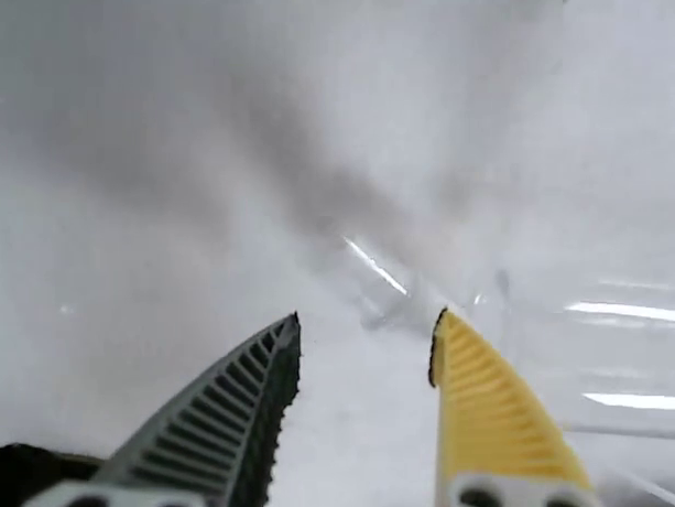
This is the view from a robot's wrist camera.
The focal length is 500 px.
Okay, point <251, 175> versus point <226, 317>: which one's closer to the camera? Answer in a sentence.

When point <251, 175> and point <226, 317> are compared by distance to the camera, the closer is point <251, 175>.

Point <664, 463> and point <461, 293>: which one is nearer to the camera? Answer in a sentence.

In the depth comparison of point <664, 463> and point <461, 293>, the closer one is point <461, 293>.

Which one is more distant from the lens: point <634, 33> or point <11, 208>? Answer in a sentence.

Between point <634, 33> and point <11, 208>, the object deeper in the scene is point <11, 208>.

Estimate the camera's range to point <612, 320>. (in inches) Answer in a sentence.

Looking through the camera, point <612, 320> is about 5.9 inches away.

